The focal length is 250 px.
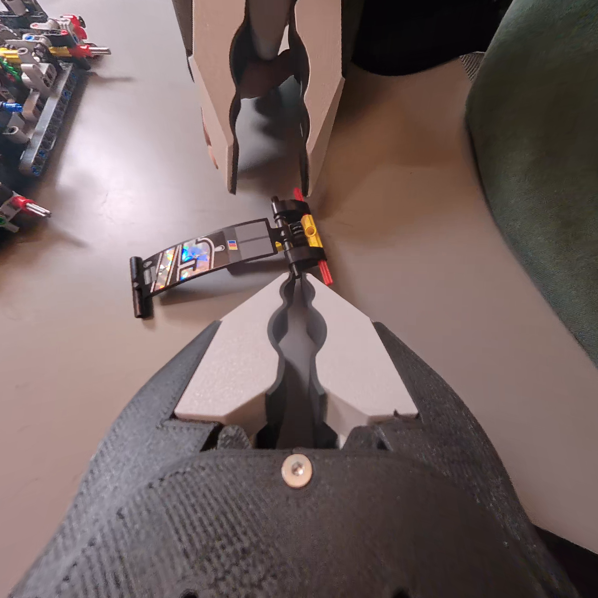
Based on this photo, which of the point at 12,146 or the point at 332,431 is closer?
the point at 332,431

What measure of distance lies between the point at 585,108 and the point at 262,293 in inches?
8.13

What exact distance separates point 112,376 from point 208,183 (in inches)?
5.69

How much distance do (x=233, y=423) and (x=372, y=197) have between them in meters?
0.180

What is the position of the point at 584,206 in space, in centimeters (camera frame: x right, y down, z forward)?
(16.3, -5.3, 14.4)

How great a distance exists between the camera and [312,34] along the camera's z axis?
0.133 metres

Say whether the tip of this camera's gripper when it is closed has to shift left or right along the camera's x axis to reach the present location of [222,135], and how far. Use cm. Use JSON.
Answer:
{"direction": "left", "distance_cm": 4.2}

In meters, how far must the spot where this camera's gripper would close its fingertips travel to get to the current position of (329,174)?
0.096

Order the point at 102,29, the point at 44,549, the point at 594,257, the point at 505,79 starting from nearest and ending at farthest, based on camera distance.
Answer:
1. the point at 44,549
2. the point at 594,257
3. the point at 505,79
4. the point at 102,29

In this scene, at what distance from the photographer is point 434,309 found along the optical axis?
16.1cm

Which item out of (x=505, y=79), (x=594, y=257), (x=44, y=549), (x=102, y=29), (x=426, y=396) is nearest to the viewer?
(x=426, y=396)

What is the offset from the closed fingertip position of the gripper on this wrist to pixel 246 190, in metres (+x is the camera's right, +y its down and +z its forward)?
(-0.040, -0.067, 0.035)

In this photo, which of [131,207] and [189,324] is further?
[131,207]

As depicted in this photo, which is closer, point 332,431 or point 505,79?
point 332,431

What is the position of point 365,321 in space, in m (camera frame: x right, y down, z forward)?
(0.026, 0.009, 0.097)

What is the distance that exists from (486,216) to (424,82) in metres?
0.150

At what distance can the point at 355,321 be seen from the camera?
97 mm

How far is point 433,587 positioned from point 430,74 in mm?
340

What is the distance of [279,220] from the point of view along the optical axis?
15.0 cm

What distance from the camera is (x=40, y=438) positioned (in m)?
0.131

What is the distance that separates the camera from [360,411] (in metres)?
0.065

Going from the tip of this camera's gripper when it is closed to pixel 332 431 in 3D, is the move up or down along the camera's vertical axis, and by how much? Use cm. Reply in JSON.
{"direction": "down", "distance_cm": 8.6}

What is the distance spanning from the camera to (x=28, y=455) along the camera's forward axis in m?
0.128

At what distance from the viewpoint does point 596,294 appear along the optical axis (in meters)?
0.143

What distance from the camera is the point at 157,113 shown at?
212mm

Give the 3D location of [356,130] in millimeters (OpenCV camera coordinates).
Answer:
(48, -141, 211)

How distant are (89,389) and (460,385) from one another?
210 millimetres
